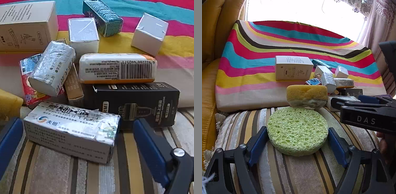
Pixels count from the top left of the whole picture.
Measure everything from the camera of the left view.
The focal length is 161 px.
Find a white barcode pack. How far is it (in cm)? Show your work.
Location: (118, 68)
Edges: (117, 53), (117, 82)
Size in pixels = 82 − 53 = 29 px
Actual size ≈ 2.7 cm
Depth = focal length × actual size ÷ size in pixels = 161 × 2.7 ÷ 29 = 15.0 cm
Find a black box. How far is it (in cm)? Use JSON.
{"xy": [136, 102], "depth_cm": 13.2}
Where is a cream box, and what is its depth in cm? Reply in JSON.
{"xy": [21, 27], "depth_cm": 18.1}
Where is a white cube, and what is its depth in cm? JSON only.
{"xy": [149, 34], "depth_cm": 18.5}
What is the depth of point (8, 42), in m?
0.203
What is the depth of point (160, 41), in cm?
18.0
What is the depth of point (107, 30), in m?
0.214
